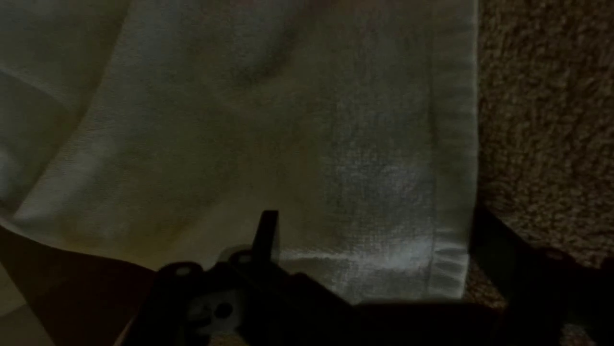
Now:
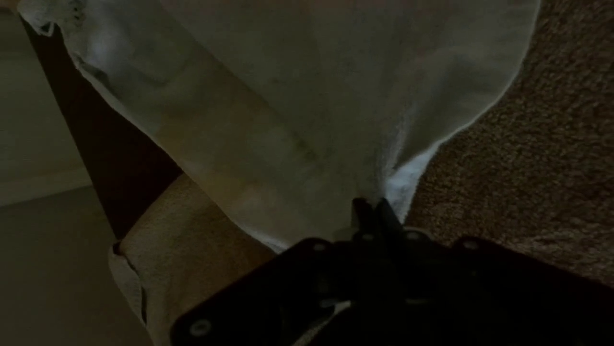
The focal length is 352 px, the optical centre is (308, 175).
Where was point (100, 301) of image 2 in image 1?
out of view
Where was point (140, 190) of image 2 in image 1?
[96, 327]
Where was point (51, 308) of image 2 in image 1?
out of view
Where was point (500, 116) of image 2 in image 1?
[548, 217]
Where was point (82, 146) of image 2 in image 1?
[20, 281]
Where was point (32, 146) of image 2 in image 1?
out of view
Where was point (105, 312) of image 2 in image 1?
out of view
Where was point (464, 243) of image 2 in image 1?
on the gripper
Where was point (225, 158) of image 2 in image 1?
hidden
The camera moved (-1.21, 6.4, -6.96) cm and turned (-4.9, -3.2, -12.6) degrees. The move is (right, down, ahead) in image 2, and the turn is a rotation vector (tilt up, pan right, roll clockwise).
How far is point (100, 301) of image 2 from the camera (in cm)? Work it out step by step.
Match in image 1: out of view, so can't triangulate
Depth by eye ≈ 156.4 cm
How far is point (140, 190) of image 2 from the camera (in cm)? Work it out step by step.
Match in image 1: (96, 327)
Lens distortion: small
With the camera's turn undone = (96, 327) rotated by (4.9, 3.2, 12.6) degrees = (104, 244)
Shift in y = 244 - 190 = 54 px
Pixels from centre = 244 - 175 = 69 px
Depth = (focal length * move down - pixels from centre * move ahead) / shift = (352 * 6.4 - 69 * (-6.96)) / 54 = (2252.8 - (-480.24)) / 54 = 2733.04 / 54 = 50.6 cm
